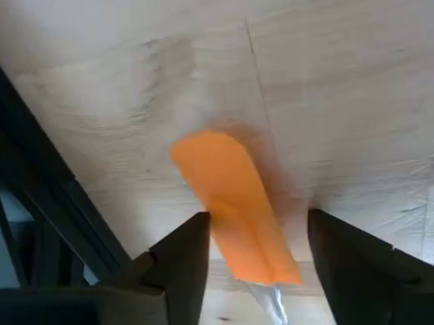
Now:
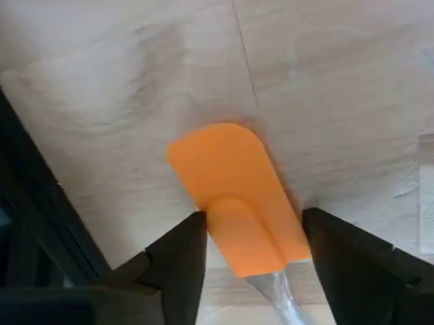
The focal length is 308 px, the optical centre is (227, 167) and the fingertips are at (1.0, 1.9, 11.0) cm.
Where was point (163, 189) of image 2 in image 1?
[174, 190]
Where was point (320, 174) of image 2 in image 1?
[327, 187]
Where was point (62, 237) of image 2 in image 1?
[81, 226]
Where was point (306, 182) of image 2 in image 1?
[313, 192]
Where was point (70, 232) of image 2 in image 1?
[89, 222]
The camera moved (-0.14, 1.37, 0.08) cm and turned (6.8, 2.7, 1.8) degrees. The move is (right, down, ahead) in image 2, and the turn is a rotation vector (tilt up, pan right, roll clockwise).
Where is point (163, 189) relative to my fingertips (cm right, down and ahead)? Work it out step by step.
In image 1: (174, 190)
Lens distortion: small
With the camera's turn undone = (174, 190) rotated by (-6.8, -2.7, -1.8) degrees = (159, 230)
Disparity in y = 230 - 189 = 41 px
Pixels from centre = 230 - 167 = 63 px
Depth = (focal length * move down - pixels from centre * move ahead) / disparity = (308 * 1.37 - 63 * 0.08) / 41 = (421.96 - 5.04) / 41 = 416.92 / 41 = 10.2 cm
Right of the camera = (x - centre x) * depth / focal length = (163 - 227) * 10.2 / 308 = -2.1 cm
Down from the camera = (y - centre y) * depth / focal length = (189 - 167) * 10.2 / 308 = 0.7 cm
From the fingertips = (right, down, depth) - fingertips = (-2.1, 0.7, 10.2) - (1.0, 1.9, 11.0) = (-3.1, -1.2, -0.8) cm
Is that point where the fingertips would close? maybe
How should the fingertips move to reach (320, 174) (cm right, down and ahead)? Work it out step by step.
In image 1: (327, 187)
Lens distortion: small
With the camera's turn undone = (327, 187) rotated by (-6.8, -2.7, -1.8) degrees = (314, 221)
Disparity in y = 221 - 174 = 47 px
Pixels from centre = 221 - 167 = 54 px
Depth = (focal length * move down - pixels from centre * move ahead) / disparity = (308 * 1.37 - 54 * 0.08) / 47 = (421.96 - 4.32) / 47 = 417.64 / 47 = 8.9 cm
Right of the camera = (x - centre x) * depth / focal length = (320 - 227) * 8.9 / 308 = 2.7 cm
Down from the camera = (y - centre y) * depth / focal length = (174 - 167) * 8.9 / 308 = 0.2 cm
From the fingertips = (right, down, depth) - fingertips = (2.7, 0.2, 8.9) - (1.0, 1.9, 11.0) = (1.7, -1.7, -2.1) cm
Is that point where the fingertips would close? no
